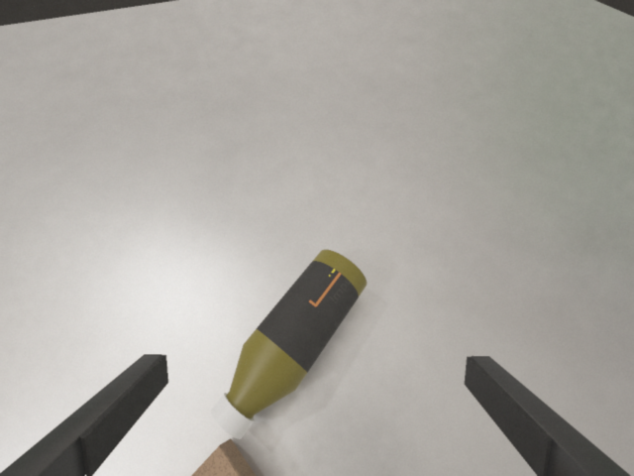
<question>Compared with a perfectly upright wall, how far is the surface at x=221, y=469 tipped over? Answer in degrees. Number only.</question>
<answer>90</answer>
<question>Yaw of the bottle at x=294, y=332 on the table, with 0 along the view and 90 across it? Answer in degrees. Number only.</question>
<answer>36</answer>
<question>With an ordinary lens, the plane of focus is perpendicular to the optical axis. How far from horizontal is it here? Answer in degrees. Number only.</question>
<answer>30</answer>
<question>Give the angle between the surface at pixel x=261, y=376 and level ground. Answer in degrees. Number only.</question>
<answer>27</answer>
